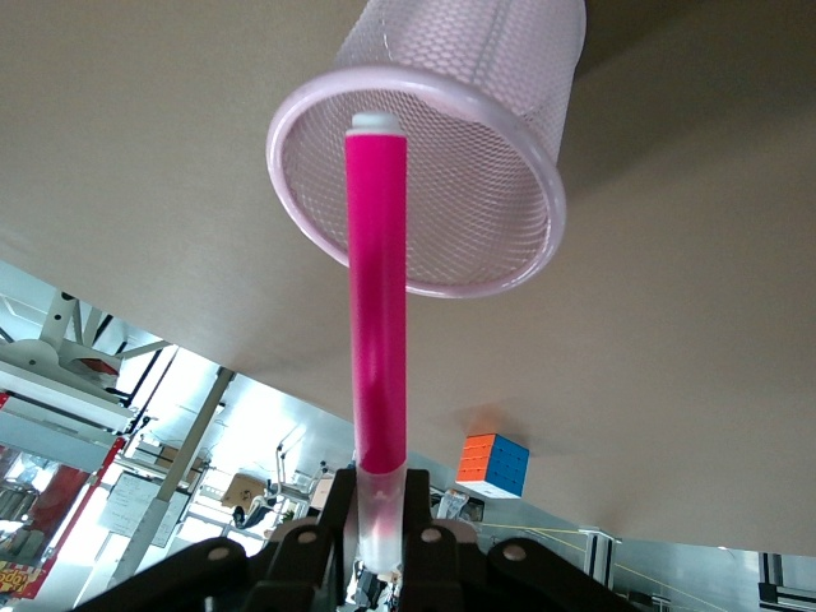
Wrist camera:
is the pink marker over 3 cm wide
Return a boolean. Answer: false
